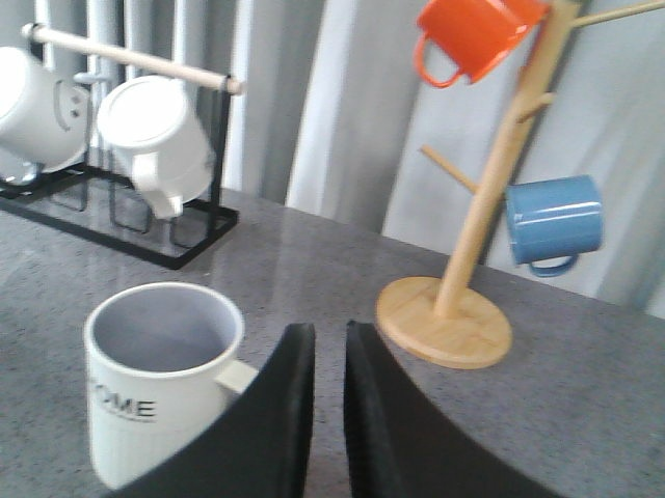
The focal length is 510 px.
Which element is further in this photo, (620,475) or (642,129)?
(642,129)

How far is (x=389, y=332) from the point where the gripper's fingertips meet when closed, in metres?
0.36

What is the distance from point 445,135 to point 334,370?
0.30 m

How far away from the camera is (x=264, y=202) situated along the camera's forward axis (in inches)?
26.59

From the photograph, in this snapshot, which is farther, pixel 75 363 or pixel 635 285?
pixel 635 285

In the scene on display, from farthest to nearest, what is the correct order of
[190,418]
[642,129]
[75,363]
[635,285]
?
[635,285], [642,129], [75,363], [190,418]

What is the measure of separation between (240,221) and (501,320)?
0.32m

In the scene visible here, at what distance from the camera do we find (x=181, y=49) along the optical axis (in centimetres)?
63.3

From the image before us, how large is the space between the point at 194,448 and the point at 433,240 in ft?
1.92

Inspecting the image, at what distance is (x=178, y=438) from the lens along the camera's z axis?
27.7cm

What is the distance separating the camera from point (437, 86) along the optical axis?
40.1 centimetres

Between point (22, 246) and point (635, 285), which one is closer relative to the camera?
point (22, 246)

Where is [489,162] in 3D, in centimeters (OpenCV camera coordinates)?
(13.5, -6.3, 43.1)

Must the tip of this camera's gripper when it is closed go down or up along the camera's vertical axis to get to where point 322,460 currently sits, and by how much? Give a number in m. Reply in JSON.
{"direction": "down", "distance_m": 0.116}

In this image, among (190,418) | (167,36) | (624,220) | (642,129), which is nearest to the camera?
(190,418)

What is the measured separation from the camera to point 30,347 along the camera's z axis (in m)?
0.37

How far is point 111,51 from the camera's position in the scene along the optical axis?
0.51m

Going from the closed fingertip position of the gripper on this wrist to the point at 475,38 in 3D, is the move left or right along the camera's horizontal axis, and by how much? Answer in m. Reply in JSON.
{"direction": "right", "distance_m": 0.101}

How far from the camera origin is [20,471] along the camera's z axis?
29.5cm

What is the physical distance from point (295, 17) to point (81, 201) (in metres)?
0.32

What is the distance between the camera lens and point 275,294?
49.6 centimetres

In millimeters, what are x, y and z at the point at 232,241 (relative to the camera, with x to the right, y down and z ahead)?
(-108, 5, 573)

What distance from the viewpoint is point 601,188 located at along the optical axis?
1.789 ft

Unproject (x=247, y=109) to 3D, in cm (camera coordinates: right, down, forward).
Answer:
(-10.2, -16.0, 64.4)

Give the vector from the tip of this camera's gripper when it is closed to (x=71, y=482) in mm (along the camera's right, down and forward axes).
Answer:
(-151, 110, 180)

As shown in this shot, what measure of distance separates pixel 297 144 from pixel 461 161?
20.8cm
